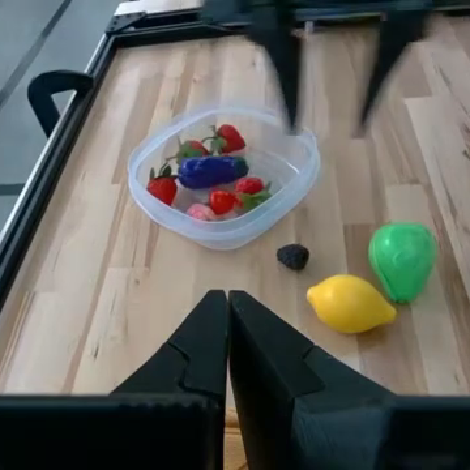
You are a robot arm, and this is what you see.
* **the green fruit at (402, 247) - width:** 5 cm
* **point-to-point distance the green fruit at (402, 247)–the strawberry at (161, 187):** 24 cm
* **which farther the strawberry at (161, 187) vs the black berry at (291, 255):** the strawberry
